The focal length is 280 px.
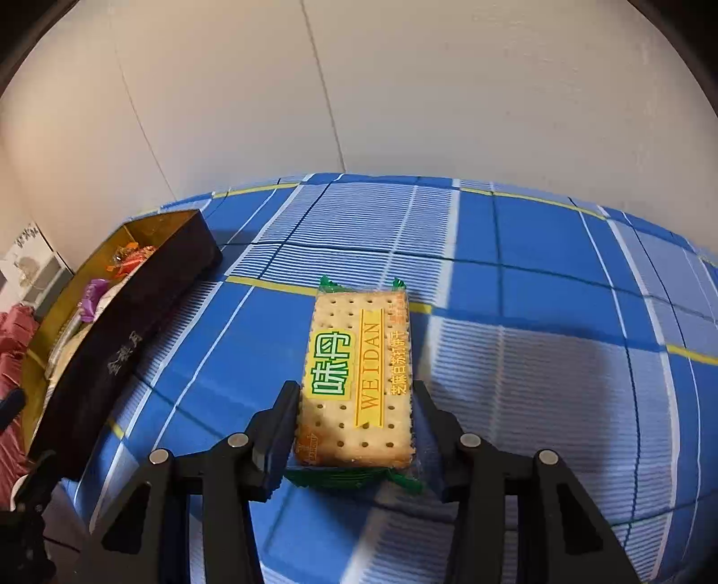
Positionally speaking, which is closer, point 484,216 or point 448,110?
point 484,216

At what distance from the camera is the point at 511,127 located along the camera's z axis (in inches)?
8.42

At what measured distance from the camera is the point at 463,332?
0.143m

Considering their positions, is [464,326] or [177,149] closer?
[464,326]

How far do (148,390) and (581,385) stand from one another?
0.896ft

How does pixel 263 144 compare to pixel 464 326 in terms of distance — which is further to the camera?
pixel 263 144

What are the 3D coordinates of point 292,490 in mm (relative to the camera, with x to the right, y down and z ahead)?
(-28, 80, 105)

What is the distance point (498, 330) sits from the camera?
0.138 m

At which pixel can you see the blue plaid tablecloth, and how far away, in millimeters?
(539, 315), 138 millimeters

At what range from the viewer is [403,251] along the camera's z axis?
0.639ft

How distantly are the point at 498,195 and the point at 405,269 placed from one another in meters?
0.142

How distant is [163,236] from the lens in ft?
0.869

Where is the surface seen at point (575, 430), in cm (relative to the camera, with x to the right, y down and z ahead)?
(10.6, 5.6, 9.1)

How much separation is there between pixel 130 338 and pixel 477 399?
23.8cm

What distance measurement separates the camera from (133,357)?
0.169 meters

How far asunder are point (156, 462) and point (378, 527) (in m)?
0.088

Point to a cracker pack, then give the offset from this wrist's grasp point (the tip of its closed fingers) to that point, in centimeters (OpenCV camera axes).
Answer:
[359,373], offset (0.2, -1.1, -1.5)

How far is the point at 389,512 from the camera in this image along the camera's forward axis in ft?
0.304

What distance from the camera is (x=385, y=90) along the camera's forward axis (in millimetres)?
233
